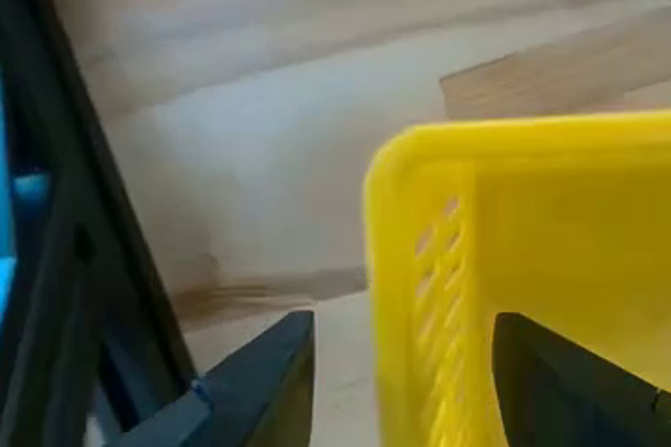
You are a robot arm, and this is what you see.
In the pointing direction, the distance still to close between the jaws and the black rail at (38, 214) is 0.024 m.
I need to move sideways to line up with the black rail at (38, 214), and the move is 0.078 m to the left.
